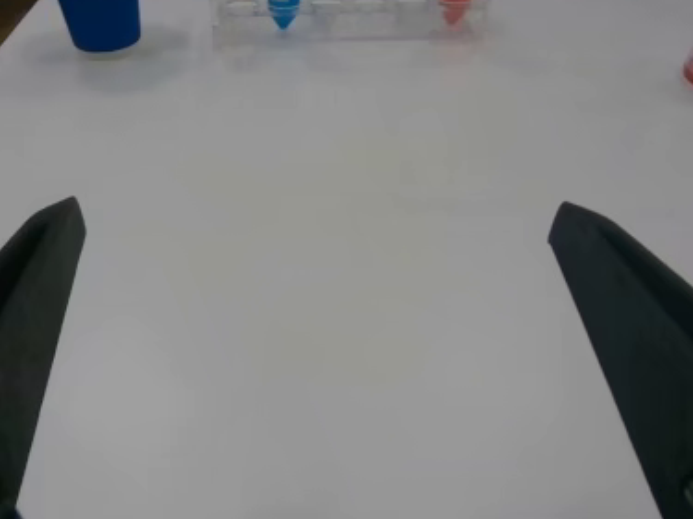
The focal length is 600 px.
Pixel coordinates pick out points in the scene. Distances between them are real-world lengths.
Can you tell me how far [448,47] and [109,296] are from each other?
0.367 meters

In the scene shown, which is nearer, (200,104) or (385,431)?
(385,431)

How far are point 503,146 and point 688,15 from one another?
1.045ft

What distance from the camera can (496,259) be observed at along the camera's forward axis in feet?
1.079

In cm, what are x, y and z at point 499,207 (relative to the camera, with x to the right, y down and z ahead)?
(8.8, -3.0, 36.2)

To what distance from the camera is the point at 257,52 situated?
19.70 inches

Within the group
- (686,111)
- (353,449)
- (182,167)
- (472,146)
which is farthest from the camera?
(686,111)

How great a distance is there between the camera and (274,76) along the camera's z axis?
0.468 m

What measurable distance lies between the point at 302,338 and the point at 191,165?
159 millimetres

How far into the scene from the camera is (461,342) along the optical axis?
0.940ft

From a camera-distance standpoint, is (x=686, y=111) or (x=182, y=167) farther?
(x=686, y=111)

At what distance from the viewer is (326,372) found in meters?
0.268

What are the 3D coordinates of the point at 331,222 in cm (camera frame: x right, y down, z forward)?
(-0.9, -2.1, 34.3)

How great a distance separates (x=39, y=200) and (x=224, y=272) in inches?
5.27

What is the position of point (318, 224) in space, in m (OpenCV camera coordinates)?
(-0.017, -0.020, 0.341)

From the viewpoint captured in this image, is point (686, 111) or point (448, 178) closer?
point (448, 178)

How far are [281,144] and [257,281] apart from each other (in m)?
0.129

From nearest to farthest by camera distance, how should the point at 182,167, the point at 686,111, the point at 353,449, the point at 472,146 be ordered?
the point at 353,449, the point at 182,167, the point at 472,146, the point at 686,111

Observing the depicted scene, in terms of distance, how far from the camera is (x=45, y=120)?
0.407m

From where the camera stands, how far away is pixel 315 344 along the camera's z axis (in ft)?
0.915

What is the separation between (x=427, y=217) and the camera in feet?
1.156

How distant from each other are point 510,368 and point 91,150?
292mm

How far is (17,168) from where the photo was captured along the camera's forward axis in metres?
0.364
